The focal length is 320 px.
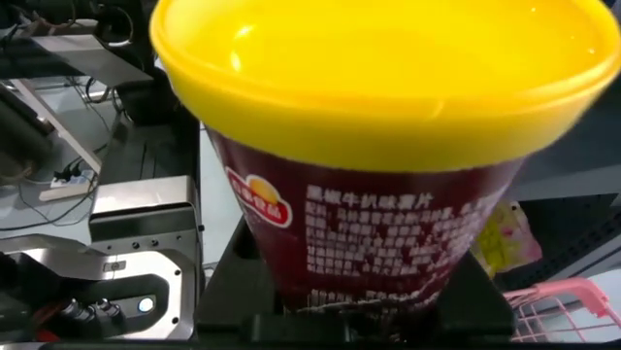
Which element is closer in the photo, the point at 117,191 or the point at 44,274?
the point at 44,274

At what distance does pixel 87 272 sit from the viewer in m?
0.363

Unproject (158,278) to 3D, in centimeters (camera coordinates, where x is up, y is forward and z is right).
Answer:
(-12.8, 38.6, -18.4)

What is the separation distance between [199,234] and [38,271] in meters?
0.176

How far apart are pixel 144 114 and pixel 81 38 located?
0.418 ft

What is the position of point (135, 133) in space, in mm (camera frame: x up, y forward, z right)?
(65, 508, -280)

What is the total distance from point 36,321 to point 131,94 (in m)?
0.312

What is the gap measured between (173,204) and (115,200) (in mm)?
82

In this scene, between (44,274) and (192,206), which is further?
(192,206)

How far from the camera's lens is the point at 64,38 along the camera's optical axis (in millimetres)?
404

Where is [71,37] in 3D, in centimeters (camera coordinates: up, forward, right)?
(17.5, 40.4, -30.5)

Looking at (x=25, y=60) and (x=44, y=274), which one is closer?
(x=44, y=274)

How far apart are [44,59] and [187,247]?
1.036 ft

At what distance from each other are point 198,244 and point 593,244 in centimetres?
58.2

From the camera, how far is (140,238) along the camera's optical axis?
1.419ft

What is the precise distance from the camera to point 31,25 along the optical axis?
40.1 centimetres

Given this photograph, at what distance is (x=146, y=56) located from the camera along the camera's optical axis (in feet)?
1.421

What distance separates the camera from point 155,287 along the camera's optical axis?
38.8 cm

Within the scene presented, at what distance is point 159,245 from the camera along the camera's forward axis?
0.426 metres

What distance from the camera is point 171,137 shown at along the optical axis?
0.502 m

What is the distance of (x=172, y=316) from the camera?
362 mm
